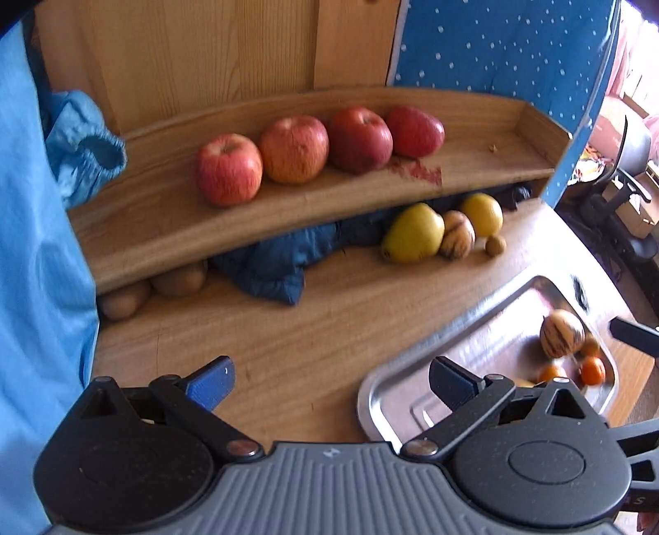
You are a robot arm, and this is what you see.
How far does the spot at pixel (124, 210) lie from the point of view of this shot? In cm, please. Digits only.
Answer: 24.7
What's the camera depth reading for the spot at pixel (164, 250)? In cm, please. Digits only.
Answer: 22.7
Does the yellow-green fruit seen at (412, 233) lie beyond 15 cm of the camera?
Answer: Yes.
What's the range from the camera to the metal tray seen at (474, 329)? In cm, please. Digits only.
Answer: 27.8
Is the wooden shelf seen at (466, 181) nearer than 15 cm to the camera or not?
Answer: No.
